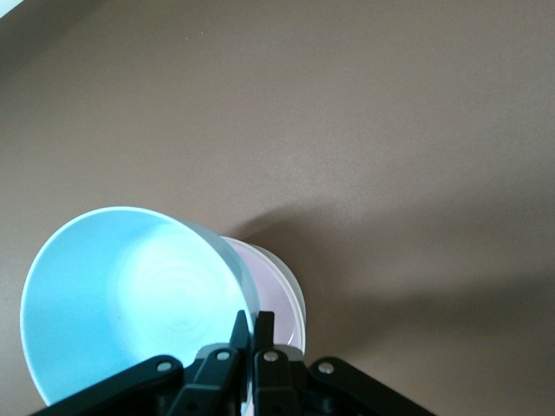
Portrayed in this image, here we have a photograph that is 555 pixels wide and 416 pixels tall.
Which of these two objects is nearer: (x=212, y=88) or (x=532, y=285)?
(x=532, y=285)

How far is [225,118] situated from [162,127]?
0.198ft

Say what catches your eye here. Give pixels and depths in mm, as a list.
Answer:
- white bowl [295, 299]: 217 mm
- pink bowl [276, 290]: 220 mm

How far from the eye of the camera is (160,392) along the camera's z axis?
0.102 meters

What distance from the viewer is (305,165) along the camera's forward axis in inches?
9.60

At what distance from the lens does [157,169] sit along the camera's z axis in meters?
0.287

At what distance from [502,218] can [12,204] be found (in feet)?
1.431

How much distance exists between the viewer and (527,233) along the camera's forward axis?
0.199 m

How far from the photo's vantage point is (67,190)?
1.051 feet

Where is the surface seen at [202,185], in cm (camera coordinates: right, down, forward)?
(-6.3, -1.9, 27.2)

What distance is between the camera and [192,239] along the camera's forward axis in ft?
0.610

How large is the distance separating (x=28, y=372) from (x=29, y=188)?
186 mm

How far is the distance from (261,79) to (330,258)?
14.4 cm

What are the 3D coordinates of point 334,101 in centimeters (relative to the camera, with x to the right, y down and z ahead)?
(3.8, -7.6, 23.6)

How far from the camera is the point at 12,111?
1.123ft

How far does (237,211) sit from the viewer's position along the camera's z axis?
0.862 feet

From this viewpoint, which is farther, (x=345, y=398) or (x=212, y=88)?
(x=212, y=88)

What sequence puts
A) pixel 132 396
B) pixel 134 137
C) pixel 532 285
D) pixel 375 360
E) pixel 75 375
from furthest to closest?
pixel 134 137
pixel 375 360
pixel 532 285
pixel 75 375
pixel 132 396
